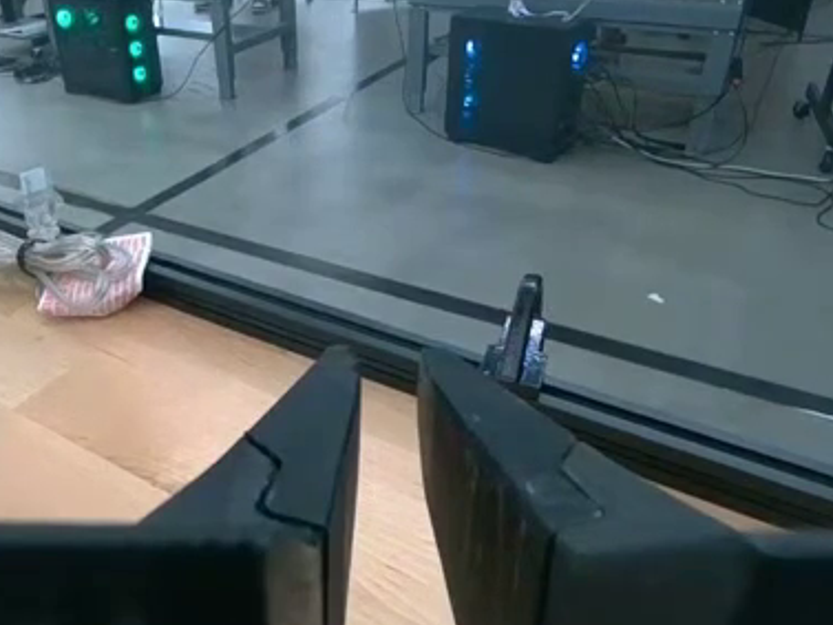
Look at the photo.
- Gripper needs to go left or right to reach the crumpled wrapper @ 120,277?
= left
- Along the approach vector, what's the offset from the TCP to the crumpled wrapper @ 120,277? In centimeters, please.
= 27.4
